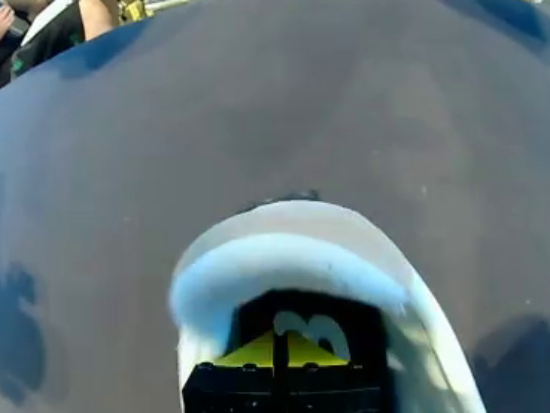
Distance of the spot at pixel x=511, y=281 from the lens (inches)?
Answer: 5.6
Can you see whether the spot at pixel x=166, y=27 or the spot at pixel x=201, y=172 is farther from the camera?
Answer: spot at pixel x=166, y=27
What is the depth value of the spot at pixel x=78, y=237 (inches)?
Answer: 8.1
